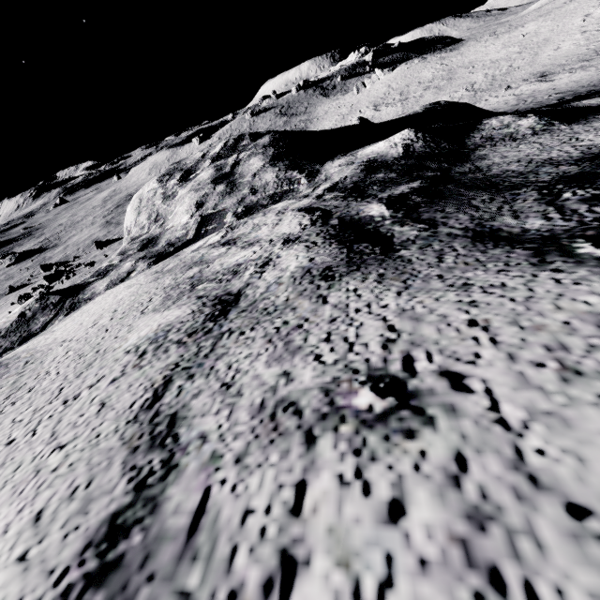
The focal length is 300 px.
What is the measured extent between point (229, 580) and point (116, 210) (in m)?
96.2

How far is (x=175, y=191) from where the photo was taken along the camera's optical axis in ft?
18.2

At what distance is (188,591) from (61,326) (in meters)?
2.65

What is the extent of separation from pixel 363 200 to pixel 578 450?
2008mm

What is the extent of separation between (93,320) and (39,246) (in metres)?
101

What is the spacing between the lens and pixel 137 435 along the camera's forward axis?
36.4 inches

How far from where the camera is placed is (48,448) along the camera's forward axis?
1.00 meters

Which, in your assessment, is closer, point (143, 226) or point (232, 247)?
point (232, 247)

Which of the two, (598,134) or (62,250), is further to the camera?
(62,250)

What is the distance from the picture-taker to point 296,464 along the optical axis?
2.17 ft

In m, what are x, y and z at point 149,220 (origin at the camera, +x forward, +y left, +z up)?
(5.59, 2.80, 1.48)

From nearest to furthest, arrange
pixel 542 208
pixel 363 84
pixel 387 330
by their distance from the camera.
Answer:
pixel 387 330
pixel 542 208
pixel 363 84

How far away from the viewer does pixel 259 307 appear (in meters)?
1.39

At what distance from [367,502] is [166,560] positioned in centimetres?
40

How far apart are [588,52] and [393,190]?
46.8 metres

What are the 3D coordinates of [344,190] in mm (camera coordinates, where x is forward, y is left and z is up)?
(2574, -382, 937)

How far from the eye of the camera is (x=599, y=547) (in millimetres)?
407

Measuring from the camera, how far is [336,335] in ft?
3.37

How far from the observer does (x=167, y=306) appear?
176 cm

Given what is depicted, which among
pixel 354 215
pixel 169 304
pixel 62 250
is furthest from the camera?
pixel 62 250

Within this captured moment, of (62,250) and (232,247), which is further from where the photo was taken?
(62,250)

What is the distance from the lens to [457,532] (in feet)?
1.54

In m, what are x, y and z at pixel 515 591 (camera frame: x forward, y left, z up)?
(0.40, -0.29, -0.39)
